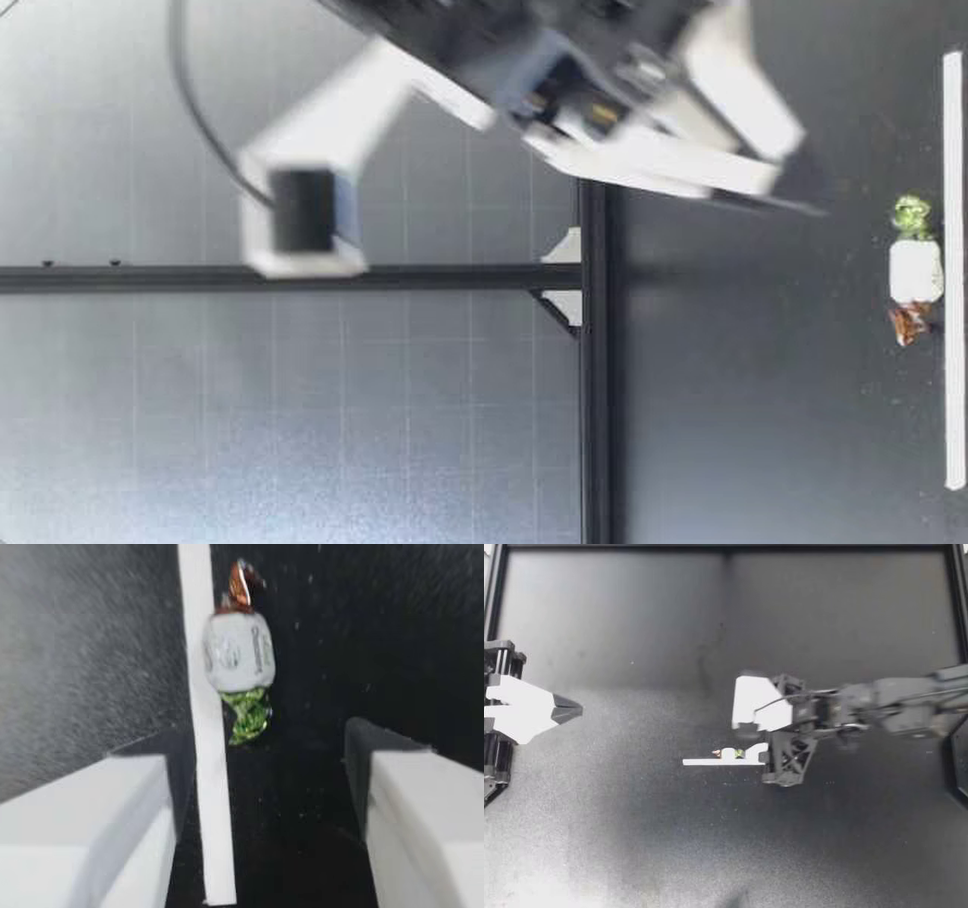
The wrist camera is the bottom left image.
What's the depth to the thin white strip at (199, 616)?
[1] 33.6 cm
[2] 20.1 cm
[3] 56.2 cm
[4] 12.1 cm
[2] 20.1 cm

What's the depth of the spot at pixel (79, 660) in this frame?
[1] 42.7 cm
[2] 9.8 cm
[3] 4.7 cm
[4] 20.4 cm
[4] 20.4 cm

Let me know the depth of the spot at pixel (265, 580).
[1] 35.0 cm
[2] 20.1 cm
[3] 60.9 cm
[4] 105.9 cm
[2] 20.1 cm

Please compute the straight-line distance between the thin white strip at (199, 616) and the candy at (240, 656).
2.4 cm

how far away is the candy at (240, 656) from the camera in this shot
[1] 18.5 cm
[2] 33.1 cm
[1] 18.5 cm

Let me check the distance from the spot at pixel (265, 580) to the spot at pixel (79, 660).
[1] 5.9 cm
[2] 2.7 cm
[1] 5.9 cm

